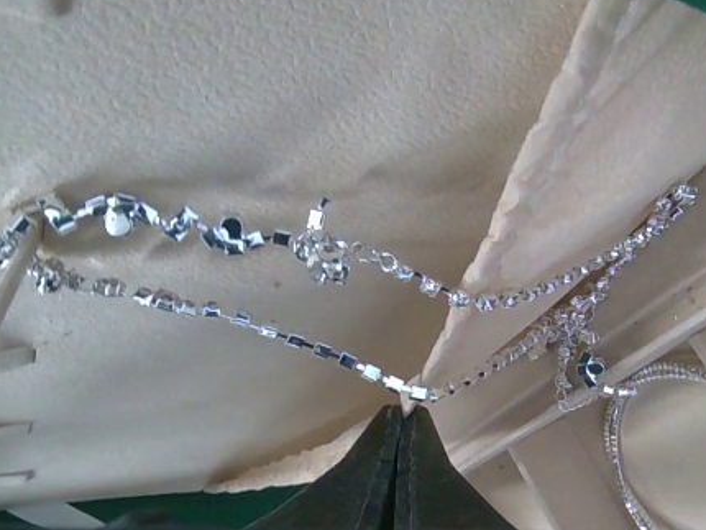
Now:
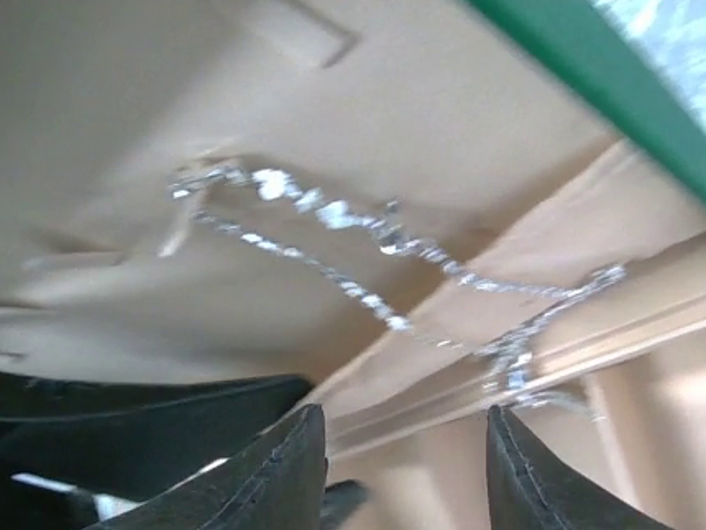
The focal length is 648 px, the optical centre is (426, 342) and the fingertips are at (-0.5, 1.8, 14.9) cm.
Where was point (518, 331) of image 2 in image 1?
[574, 306]
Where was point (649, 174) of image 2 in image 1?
[678, 26]
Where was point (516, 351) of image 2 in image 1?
[583, 329]
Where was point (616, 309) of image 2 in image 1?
[703, 238]
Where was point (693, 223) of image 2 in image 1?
out of view
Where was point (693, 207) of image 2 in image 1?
out of view
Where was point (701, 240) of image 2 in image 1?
out of view
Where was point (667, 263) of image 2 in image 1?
out of view
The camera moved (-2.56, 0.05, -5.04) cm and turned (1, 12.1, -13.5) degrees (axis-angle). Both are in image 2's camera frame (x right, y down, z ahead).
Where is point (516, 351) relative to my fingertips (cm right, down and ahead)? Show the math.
In image 1: (583, 329)
Lens distortion: small
With the camera's turn undone = (583, 329) rotated by (-1, -12.1, 13.5) degrees = (442, 361)
Parallax in x = 442 - 516 = -74 px
Pixels from centre = 442 - 426 = 16 px
Depth = (focal length * move right - pixels from centre * move ahead) / parallax = (648 * (-2.56) - 16 * (-5.04)) / (-74) = (-1658.88 - (-80.64)) / (-74) = -1578.24 / (-74) = 21.3 cm
Right of the camera = (x - centre x) * depth / focal length = (516 - 426) * 21.3 / 648 = 3.0 cm
Down from the camera = (y - centre y) * depth / focal length = (351 - 342) * 21.3 / 648 = 0.3 cm
Offset = (right, down, depth) - fingertips = (3.0, 0.3, 21.3) - (-0.5, 1.8, 14.9) = (3.5, -1.5, 6.4) cm
Between the fingers? no
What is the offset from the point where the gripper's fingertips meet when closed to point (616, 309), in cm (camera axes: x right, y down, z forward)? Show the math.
In image 1: (703, 238)
Lens distortion: small
With the camera's turn undone = (703, 238) rotated by (-1, -12.1, 13.5) degrees = (567, 303)
Parallax in x = 567 - 616 = -49 px
Pixels from centre = 567 - 426 = 141 px
Depth = (focal length * move right - pixels from centre * move ahead) / parallax = (648 * (-2.56) - 141 * (-5.04)) / (-49) = (-1658.88 - (-710.64)) / (-49) = -948.24 / (-49) = 19.4 cm
Right of the camera = (x - centre x) * depth / focal length = (616 - 426) * 19.4 / 648 = 5.7 cm
Down from the camera = (y - centre y) * depth / focal length = (309 - 342) * 19.4 / 648 = -1.0 cm
Offset = (right, down, depth) - fingertips = (5.7, -1.0, 19.4) - (-0.5, 1.8, 14.9) = (6.2, -2.8, 4.5) cm
Between the fingers? no
